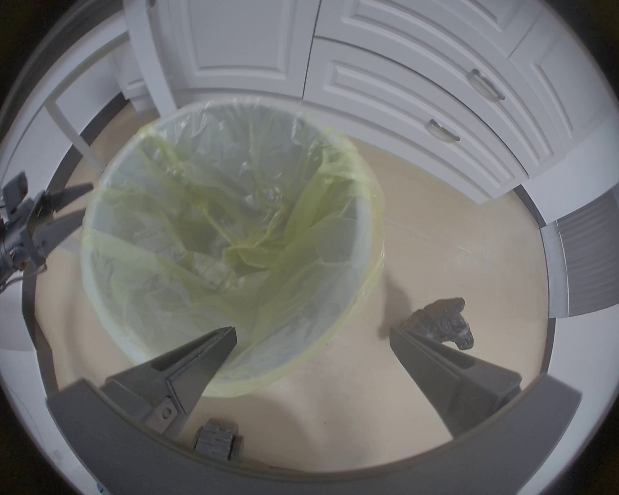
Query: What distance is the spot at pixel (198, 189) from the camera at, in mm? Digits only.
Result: 175
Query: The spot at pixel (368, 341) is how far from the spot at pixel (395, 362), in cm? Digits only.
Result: 9.2
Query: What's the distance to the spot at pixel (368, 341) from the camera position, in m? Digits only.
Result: 0.310
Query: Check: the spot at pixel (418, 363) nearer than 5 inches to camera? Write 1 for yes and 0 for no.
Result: 1
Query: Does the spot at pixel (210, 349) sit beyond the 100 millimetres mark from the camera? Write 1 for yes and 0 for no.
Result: 0
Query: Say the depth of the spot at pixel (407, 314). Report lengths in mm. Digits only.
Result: 339
